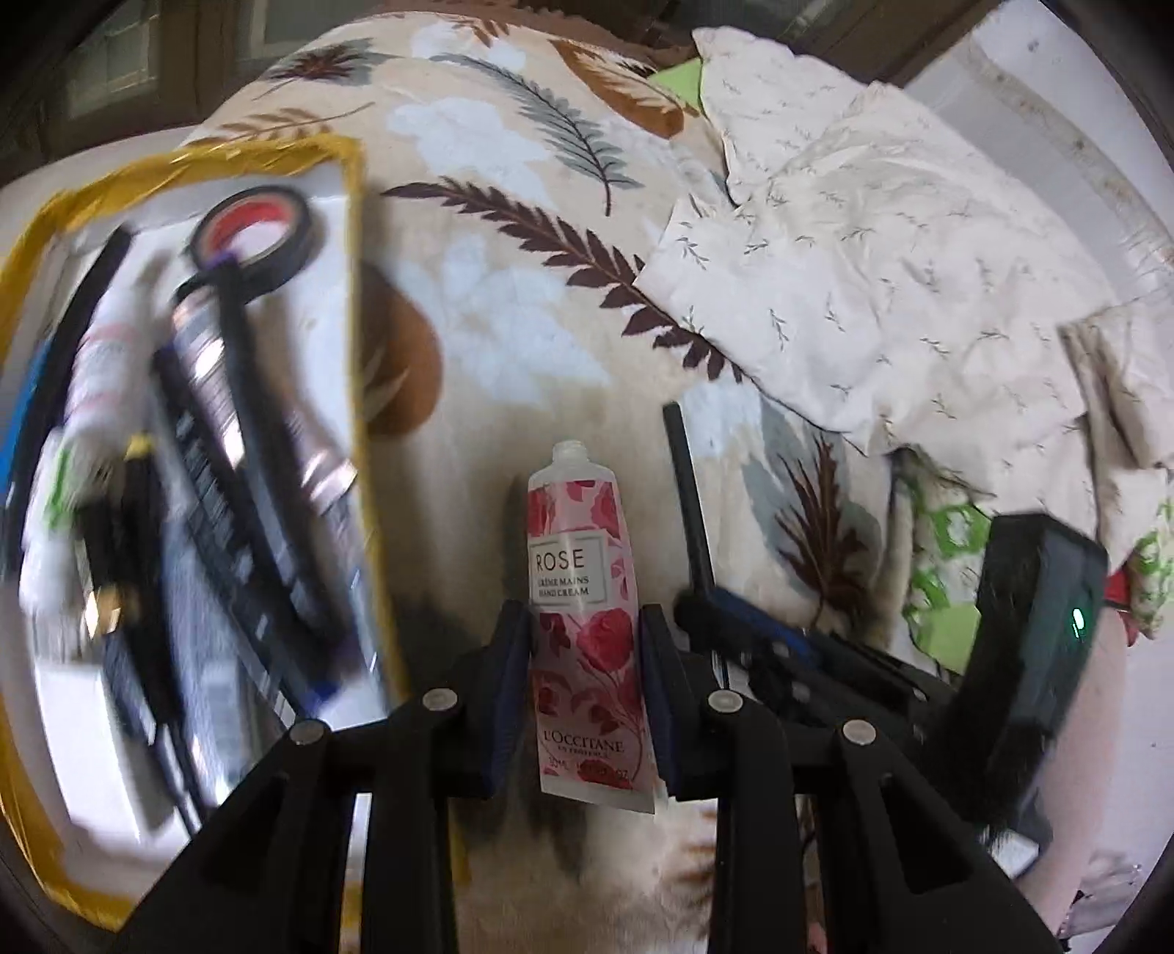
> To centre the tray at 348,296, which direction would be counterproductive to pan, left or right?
right
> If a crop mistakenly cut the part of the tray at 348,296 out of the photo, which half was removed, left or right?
left
